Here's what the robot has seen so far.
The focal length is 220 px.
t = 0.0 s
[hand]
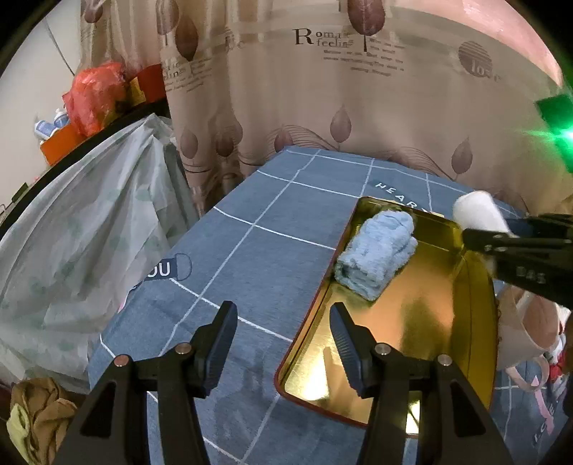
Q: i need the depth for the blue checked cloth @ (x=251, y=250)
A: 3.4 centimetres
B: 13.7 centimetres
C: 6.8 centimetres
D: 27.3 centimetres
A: D
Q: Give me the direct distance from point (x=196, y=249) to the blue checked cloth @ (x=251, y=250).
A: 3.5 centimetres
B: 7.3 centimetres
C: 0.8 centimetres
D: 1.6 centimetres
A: B
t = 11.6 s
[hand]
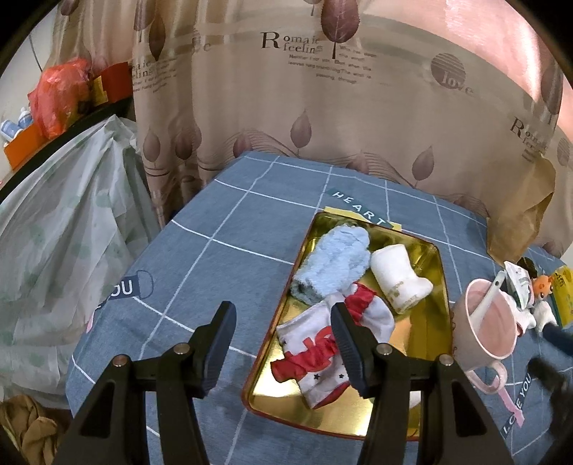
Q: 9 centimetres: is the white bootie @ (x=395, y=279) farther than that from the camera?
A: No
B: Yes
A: B
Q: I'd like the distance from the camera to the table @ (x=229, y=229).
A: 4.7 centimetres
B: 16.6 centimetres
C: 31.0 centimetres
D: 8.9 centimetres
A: C
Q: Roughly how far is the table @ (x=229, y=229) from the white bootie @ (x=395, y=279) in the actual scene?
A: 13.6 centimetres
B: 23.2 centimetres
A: B
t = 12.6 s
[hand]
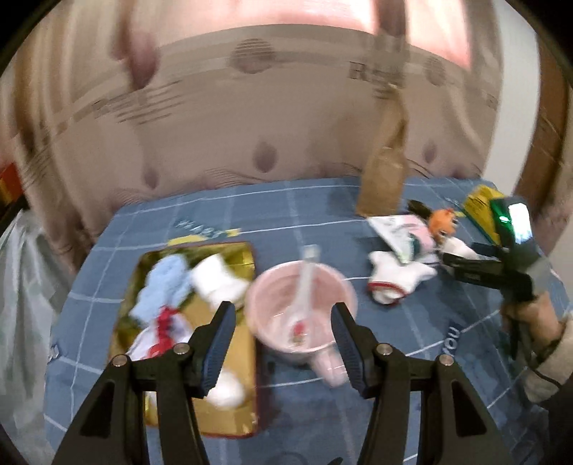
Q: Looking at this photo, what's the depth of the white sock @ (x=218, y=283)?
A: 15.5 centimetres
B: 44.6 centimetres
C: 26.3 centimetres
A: C
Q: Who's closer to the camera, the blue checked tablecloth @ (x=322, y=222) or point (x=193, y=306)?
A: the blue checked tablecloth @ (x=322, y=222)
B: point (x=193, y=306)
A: B
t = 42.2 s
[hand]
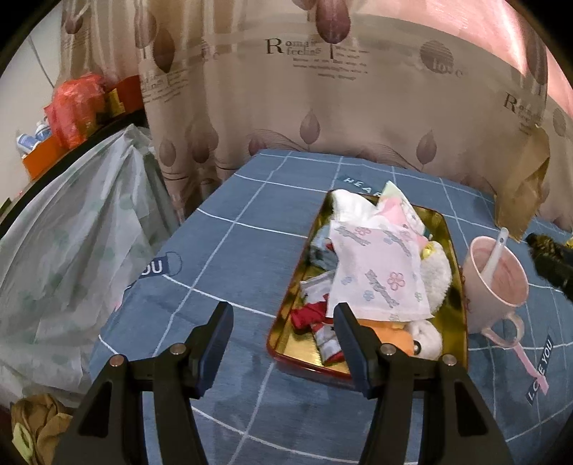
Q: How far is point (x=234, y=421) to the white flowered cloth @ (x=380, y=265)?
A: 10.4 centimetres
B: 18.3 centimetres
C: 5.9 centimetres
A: B
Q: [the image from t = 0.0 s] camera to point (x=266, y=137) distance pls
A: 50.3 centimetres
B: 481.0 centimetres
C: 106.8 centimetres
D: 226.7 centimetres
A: A
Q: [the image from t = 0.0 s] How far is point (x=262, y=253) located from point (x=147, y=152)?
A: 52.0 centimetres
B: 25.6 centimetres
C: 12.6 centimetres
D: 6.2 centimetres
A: A
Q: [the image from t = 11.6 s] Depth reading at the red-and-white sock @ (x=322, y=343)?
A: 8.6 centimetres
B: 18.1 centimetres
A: B
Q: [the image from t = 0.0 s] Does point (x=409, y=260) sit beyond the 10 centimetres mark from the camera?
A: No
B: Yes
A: B
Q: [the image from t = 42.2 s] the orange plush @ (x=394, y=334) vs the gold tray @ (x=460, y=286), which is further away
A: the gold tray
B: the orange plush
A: A
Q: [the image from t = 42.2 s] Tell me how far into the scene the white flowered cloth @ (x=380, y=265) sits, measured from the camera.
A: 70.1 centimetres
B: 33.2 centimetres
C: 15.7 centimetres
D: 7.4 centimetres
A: C
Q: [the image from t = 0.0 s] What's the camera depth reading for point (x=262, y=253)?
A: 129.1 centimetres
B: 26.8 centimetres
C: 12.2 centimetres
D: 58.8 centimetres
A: B
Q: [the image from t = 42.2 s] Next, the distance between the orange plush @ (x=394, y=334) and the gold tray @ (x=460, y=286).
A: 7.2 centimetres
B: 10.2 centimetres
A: B
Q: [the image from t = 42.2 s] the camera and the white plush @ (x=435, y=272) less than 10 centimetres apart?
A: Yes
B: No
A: B
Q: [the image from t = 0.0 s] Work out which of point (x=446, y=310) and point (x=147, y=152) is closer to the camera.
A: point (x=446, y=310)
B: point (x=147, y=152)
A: A
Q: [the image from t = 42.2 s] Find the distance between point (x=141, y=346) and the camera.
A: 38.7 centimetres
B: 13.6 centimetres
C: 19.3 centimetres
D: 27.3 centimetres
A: C
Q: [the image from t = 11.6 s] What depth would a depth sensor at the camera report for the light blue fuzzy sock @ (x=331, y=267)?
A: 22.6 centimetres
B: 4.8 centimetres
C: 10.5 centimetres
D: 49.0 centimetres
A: A
